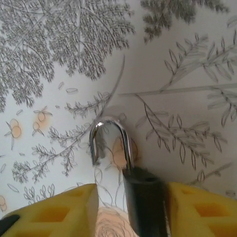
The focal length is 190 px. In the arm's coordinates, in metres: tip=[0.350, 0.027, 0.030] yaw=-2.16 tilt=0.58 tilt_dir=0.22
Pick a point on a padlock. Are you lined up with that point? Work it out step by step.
Padlock: at (142, 200)
Spot straight below the gripper: (133, 190)
Offset right in the picture ≈ 0.005 m
Offset up in the picture ≈ -0.004 m
Picture right, in the arm's axes = (cos(yaw), sin(yaw)) = (cos(-2.16), sin(-2.16)) = (-0.556, -0.831)
Picture up, in the arm's axes = (-sin(yaw), cos(yaw)) = (0.831, -0.556)
Move = offset right × picture right + offset up × picture up = 0.005 × (-0.556, -0.831) + (-0.004) × (0.831, -0.556) = (-0.006, -0.002) m
New position = tip + move = (0.350, 0.027) + (-0.006, -0.002) = (0.344, 0.025) m
Length of the move = √((-0.006)² + (-0.002)²) = 0.006 m
Lined up (within 0.02 m)? 0.006 < 0.02, so yes
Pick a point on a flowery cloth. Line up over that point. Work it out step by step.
Flowery cloth: at (202, 74)
Spot straight below the gripper: (133, 190)
Offset right in the picture ≈ 0.031 m
Offset up in the picture ≈ 0.056 m
Picture right, in the arm's axes = (cos(yaw), sin(yaw)) = (cos(-2.16), sin(-2.16)) = (-0.556, -0.831)
Picture up, in the arm's axes = (-sin(yaw), cos(yaw)) = (0.831, -0.556)
Move = offset right × picture right + offset up × picture up = 0.031 × (-0.556, -0.831) + 0.056 × (0.831, -0.556) = (0.029, -0.057) m
New position = tip + move = (0.350, 0.027) + (0.029, -0.057) = (0.379, -0.030) m
Length of the move = √(0.029² + (-0.057)²) = 0.064 m
Lined up before the move (within 0.02 m)? 0.064 ≥ 0.02, so no
